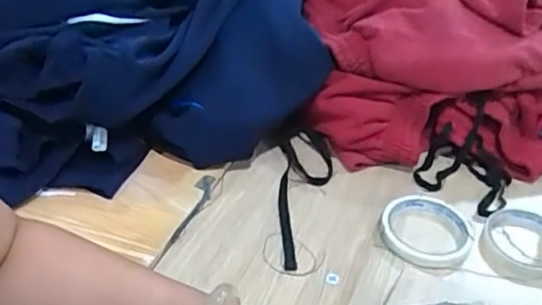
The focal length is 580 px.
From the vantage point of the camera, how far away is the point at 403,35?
0.68 m

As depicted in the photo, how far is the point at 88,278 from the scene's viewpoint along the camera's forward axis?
367mm

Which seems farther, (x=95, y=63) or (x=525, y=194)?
(x=525, y=194)

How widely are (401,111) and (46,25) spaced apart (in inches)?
16.52

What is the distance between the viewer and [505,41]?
67.7cm

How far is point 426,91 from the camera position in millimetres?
675

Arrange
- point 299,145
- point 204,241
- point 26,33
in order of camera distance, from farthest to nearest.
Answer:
point 299,145 > point 26,33 > point 204,241

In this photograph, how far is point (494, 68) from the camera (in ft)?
2.14

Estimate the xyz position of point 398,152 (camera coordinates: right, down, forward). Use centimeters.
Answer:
(14.9, 0.0, 67.2)

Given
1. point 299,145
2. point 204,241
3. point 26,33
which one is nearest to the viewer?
point 204,241

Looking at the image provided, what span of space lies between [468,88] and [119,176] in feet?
1.34

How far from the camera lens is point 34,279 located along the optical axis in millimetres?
365

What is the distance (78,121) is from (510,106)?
0.51 m

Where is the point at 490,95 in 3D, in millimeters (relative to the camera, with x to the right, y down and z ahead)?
(261, -67, 683)

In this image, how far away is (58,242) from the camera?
38.0 cm

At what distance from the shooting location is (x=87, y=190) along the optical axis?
0.62 m

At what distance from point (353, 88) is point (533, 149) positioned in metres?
0.22

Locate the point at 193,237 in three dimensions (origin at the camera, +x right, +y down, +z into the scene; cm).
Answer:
(-7.9, 8.6, 58.7)

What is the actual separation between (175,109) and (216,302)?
1.073 ft

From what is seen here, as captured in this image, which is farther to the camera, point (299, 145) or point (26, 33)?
point (299, 145)

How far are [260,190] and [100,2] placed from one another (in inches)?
11.13

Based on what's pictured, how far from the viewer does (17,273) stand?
1.199ft
